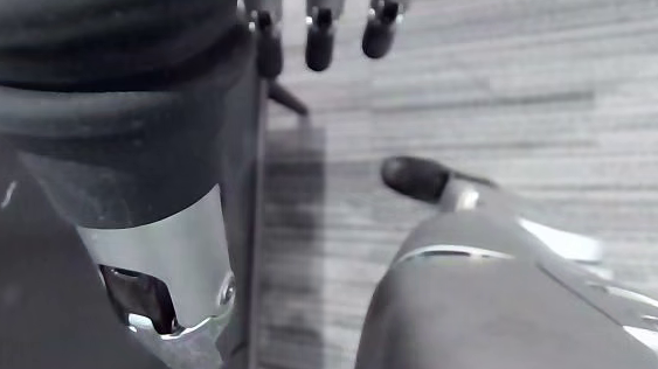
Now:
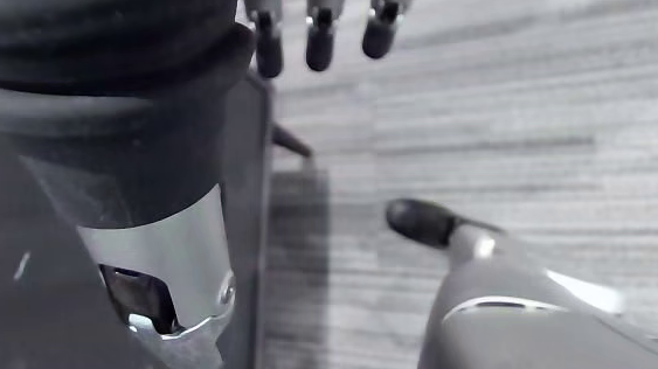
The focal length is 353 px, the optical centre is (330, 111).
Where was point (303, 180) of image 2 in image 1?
[299, 138]
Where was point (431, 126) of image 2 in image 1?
[429, 83]
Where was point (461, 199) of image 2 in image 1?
[456, 156]
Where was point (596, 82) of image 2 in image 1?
[600, 37]
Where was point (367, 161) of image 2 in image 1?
[363, 119]
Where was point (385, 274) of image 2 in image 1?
[379, 229]
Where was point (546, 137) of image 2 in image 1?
[545, 93]
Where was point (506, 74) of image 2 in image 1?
[508, 29]
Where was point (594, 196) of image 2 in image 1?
[590, 152]
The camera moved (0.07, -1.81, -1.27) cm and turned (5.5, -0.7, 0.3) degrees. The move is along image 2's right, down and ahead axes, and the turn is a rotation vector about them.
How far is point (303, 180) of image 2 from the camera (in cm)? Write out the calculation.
In image 1: (299, 138)
Lens distortion: small
Without the rotation = (299, 138) rotated by (-5.5, 0.7, -0.3) degrees = (303, 173)
Disparity in y = 173 - 180 = -7 px, too small to triangulate
Depth by eye: about 71.5 cm
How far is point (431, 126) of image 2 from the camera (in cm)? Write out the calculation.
In image 1: (429, 83)
Lens distortion: small
Without the rotation = (429, 83) rotated by (-5.5, 0.7, -0.3) degrees = (433, 116)
Disparity in y = 116 - 126 = -10 px
Pixels from centre = 116 - 111 = 5 px
Depth = (focal length * move down - pixels from centre * move ahead) / disparity = (353 * (-1.81) - 5 * (-1.27)) / (-10) = (-638.93 - (-6.35)) / (-10) = -632.58 / (-10) = 63.3 cm
